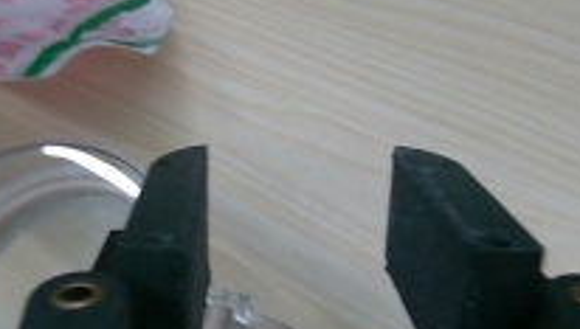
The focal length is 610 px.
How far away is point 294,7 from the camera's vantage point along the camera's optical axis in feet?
1.093

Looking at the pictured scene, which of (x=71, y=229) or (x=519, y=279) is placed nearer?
(x=519, y=279)

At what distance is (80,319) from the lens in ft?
0.201

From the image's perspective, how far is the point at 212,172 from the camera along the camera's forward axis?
11.10 inches

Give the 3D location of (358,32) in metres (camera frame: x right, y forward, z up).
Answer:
(0.035, 0.320, 0.069)

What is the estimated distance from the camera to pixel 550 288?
7.4cm

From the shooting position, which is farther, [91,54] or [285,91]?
[91,54]

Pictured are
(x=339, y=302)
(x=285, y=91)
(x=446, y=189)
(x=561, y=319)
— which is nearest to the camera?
(x=561, y=319)

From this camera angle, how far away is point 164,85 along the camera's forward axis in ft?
1.025

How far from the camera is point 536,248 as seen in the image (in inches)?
2.92

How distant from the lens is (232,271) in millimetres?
256

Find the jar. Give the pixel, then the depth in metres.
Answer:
(1, 243), 0.272 metres

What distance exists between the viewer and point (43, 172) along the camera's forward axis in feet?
0.952

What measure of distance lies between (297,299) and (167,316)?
0.601 ft

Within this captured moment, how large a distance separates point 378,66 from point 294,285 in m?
0.120

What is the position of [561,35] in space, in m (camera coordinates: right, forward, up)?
(0.132, 0.307, 0.063)

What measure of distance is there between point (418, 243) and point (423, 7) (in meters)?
0.257

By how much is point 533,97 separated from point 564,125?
0.019 m
